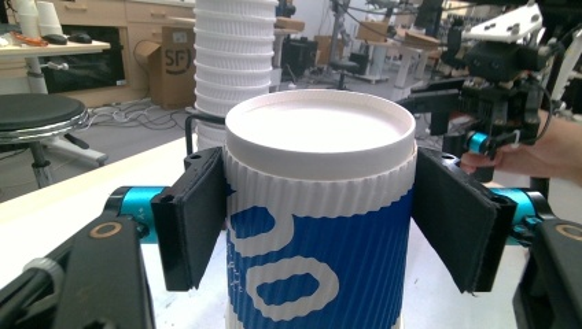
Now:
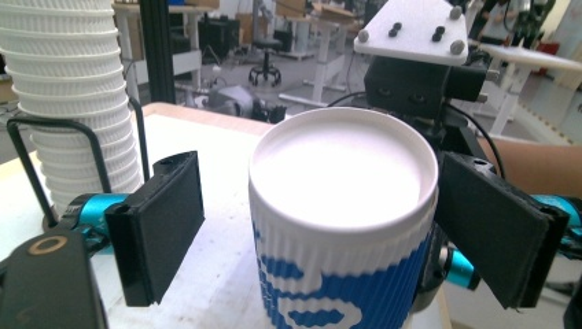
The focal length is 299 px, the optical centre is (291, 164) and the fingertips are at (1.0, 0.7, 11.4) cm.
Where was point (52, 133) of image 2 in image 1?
[216, 128]
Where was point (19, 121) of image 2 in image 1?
[194, 117]
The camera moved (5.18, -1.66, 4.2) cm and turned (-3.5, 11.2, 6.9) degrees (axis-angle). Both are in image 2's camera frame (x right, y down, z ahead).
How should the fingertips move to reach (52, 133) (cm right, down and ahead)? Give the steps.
In image 1: (216, 128)
Lens distortion: small
Corrected for the turn = (216, 128) rotated by (3.5, -11.2, -6.9) degrees = (144, 120)
Disparity in x = 144 − 52 = 92 px
Pixels from centre = 144 − 291 = -147 px
Depth = (focal length × move right − pixels from centre × move ahead) / disparity = (299 × 5.18 − (-147) × 4.2) / 92 = (1548.82 − (-617.4)) / 92 = 2166.22 / 92 = 23.5 cm
Right of the camera = (x − centre x) × depth / focal length = (52 − 291) × 23.5 / 299 = -18.8 cm
Down from the camera = (y − centre y) × depth / focal length = (133 − 164) × 23.5 / 299 = -2.4 cm
Offset = (right, down, depth) − fingertips = (-18.8, -2.4, 23.5) − (1.0, 0.7, 11.4) = (-19.8, -3.1, 12.1) cm
Would closing now pinch that exact spot? no
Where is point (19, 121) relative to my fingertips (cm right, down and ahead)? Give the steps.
In image 1: (194, 117)
Lens distortion: small
Corrected for the turn = (194, 117) rotated by (3.5, -11.2, -6.9) degrees = (116, 110)
Disparity in x = 116 − 19 = 97 px
Pixels from centre = 116 − 291 = -175 px
Depth = (focal length × move right − pixels from centre × move ahead) / disparity = (299 × 5.18 − (-175) × 4.2) / 97 = (1548.82 − (-735)) / 97 = 2283.82 / 97 = 23.5 cm
Right of the camera ≈ -21.6 cm
Down from the camera ≈ -3.4 cm
Offset = (right, down, depth) − fingertips = (-21.6, -3.4, 23.5) − (1.0, 0.7, 11.4) = (-22.6, -4.1, 12.1) cm
Would closing now pinch that exact spot? no
